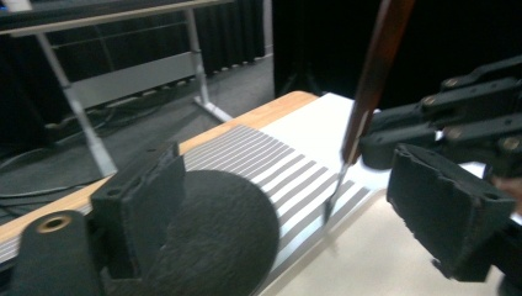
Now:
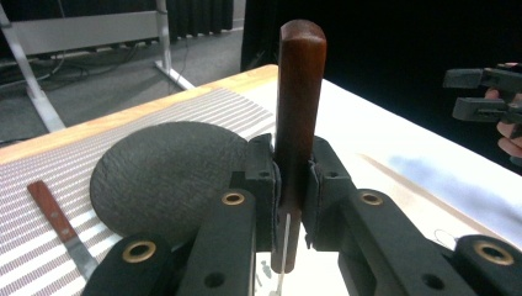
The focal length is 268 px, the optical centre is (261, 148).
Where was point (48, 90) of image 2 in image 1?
[104, 136]
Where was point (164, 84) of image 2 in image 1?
[203, 118]
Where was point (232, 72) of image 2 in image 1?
[265, 98]
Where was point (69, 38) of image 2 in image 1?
[117, 89]
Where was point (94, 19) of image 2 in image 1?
[136, 68]
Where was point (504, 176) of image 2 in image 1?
out of view
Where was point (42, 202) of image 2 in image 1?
hidden
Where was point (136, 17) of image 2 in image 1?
[172, 60]
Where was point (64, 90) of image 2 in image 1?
[117, 135]
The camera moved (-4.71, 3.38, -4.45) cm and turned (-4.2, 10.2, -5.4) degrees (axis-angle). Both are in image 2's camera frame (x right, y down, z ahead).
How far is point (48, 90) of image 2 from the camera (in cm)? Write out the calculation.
Match in image 1: (104, 136)
Lens distortion: small
With the camera's turn undone = (104, 136) rotated by (4.2, -10.2, 5.4) degrees = (33, 94)
Disparity in x = 33 − 48 = -15 px
Pixels from centre = 33 − 261 = -228 px
Depth = (focal length × move right − pixels from centre × move ahead) / disparity = (268 × (-4.71) − (-228) × (-4.45)) / (-15) = (-1262.28 − 1014.6) / (-15) = -2276.88 / (-15) = 151.8 cm
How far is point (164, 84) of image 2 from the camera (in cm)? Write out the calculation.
Match in image 1: (203, 118)
Lens distortion: small
With the camera's turn undone = (203, 118) rotated by (4.2, -10.2, 5.4) degrees = (154, 88)
Disparity in x = 154 − 164 = -10 px
Pixels from centre = 154 − 261 = -107 px
Depth = (focal length × move right − pixels from centre × move ahead) / disparity = (268 × (-4.71) − (-107) × (-4.45)) / (-10) = (-1262.28 − 476.15) / (-10) = -1738.43 / (-10) = 173.8 cm
